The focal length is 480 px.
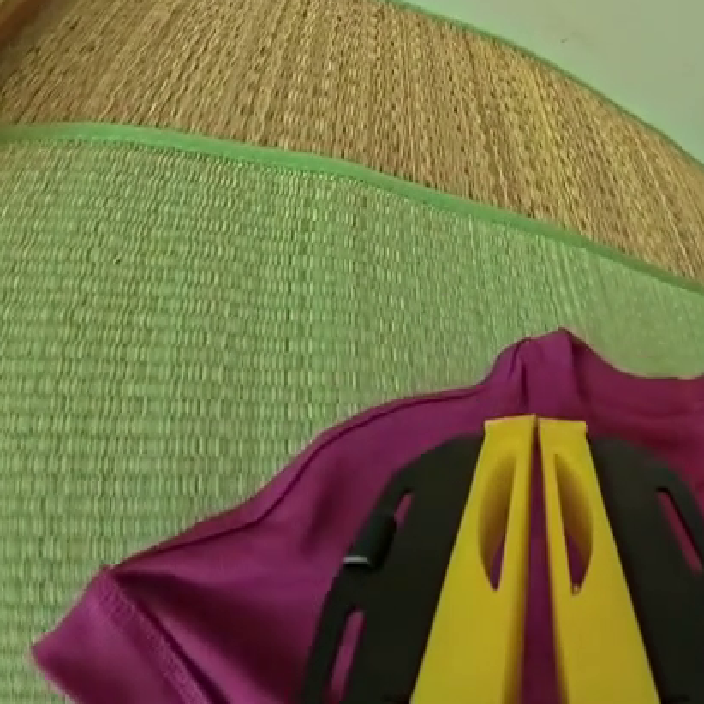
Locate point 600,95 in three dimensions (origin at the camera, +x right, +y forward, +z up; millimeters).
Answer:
(296, 550, 361)

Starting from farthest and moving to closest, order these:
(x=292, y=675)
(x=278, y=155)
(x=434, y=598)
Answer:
(x=278, y=155)
(x=292, y=675)
(x=434, y=598)

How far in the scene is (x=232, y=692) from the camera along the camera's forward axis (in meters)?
0.15

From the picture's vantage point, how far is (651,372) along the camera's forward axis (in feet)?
1.06

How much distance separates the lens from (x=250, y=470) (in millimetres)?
210

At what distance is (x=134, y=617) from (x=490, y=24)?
0.63m

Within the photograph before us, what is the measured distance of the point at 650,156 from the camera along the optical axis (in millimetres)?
524

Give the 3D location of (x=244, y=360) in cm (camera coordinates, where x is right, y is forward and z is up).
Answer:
(-5.1, 23.5, -0.3)

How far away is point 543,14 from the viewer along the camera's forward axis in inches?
18.87

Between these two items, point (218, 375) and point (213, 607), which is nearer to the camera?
point (213, 607)

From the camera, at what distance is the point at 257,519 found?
0.19 m

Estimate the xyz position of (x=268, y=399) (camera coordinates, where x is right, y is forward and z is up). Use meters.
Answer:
(-0.039, 0.229, -0.021)

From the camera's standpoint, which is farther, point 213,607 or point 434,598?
point 213,607

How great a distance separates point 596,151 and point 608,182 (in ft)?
0.15

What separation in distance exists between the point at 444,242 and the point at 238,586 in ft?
0.77

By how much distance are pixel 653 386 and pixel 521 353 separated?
0.428 ft

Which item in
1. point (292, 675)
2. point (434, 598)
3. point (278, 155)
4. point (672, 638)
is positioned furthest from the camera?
point (278, 155)

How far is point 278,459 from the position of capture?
21.6 centimetres

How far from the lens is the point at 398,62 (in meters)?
0.41

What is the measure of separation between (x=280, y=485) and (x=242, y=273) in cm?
11.2

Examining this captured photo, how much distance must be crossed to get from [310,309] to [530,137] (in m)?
0.30

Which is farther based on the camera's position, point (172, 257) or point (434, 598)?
point (172, 257)

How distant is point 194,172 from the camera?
27.8 centimetres
